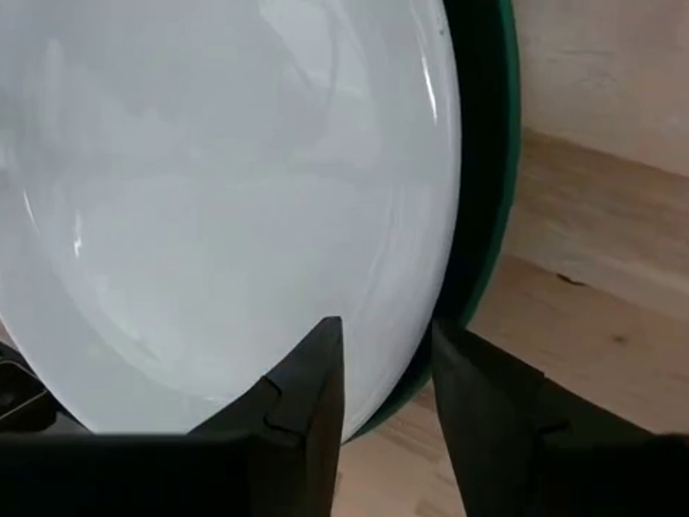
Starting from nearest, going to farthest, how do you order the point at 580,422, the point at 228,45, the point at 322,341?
the point at 580,422, the point at 322,341, the point at 228,45

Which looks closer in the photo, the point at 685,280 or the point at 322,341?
the point at 322,341

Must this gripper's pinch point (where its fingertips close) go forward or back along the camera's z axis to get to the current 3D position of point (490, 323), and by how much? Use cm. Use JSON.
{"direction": "forward", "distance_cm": 6.9}

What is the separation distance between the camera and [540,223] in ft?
0.531

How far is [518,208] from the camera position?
0.163 meters

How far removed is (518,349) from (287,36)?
14.3cm

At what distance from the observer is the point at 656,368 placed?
0.158 meters

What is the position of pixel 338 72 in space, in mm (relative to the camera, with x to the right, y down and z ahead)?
(-2, -64, 159)

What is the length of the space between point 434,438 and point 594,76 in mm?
151

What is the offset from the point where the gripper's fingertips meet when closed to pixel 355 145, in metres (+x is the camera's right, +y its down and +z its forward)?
(-0.007, -0.058, 0.053)

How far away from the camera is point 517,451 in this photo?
0.206 ft

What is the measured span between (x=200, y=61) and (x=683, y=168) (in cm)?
17.3

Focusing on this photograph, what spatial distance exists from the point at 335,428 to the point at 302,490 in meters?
0.028

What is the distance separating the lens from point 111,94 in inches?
7.97

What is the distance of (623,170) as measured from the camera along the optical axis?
0.148 metres

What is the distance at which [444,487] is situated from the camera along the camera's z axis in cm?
20.5

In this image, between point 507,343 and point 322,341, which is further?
point 507,343

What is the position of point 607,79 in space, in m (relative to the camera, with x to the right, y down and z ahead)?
(0.082, -0.055, 0.143)

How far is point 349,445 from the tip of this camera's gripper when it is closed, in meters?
0.131

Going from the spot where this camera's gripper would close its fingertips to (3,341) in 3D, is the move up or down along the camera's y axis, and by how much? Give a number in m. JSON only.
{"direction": "down", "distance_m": 0.037}

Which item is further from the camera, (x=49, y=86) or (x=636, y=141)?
(x=49, y=86)

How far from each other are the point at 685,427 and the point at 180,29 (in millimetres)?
236

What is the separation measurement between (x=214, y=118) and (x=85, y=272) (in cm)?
10.6

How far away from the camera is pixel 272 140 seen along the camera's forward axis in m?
0.177

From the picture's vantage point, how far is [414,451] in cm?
20.6

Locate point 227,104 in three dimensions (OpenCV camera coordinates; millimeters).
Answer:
(-46, -60, 181)

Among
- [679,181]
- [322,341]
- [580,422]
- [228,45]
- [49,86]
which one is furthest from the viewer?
[49,86]
